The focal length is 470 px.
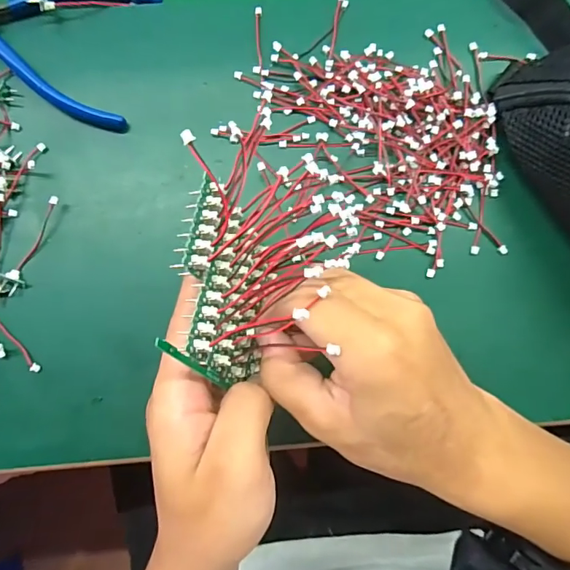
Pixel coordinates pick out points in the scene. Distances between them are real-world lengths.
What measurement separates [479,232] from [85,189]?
10.02 inches

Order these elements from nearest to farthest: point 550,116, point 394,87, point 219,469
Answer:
point 219,469, point 550,116, point 394,87

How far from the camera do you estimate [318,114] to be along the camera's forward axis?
30.4 centimetres

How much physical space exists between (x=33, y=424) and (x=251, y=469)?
159 mm

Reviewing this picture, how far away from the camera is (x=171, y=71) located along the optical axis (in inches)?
12.04

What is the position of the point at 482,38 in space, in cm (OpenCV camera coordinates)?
(13.2, -16.6, 31.7)

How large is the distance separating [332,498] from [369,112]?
1.045 feet

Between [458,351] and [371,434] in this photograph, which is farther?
[458,351]

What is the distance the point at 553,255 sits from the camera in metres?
0.306

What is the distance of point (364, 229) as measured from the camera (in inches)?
11.76

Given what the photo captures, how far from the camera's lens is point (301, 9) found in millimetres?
315

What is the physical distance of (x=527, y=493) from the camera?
21.5cm

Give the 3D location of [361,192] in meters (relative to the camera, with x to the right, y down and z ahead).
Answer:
(0.048, -0.059, 0.299)

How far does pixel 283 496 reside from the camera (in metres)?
0.414

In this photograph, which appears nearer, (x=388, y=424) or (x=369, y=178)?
(x=388, y=424)

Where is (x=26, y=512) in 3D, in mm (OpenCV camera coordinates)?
(-551, 483, 983)

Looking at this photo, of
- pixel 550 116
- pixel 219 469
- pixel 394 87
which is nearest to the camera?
pixel 219 469

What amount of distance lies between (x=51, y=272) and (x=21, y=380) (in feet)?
0.222

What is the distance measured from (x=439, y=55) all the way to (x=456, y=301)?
0.164m

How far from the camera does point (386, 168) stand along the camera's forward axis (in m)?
0.300

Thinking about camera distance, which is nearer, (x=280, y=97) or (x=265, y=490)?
(x=265, y=490)

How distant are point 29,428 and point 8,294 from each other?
8.2 cm

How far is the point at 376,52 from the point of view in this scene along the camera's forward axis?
1.009 feet
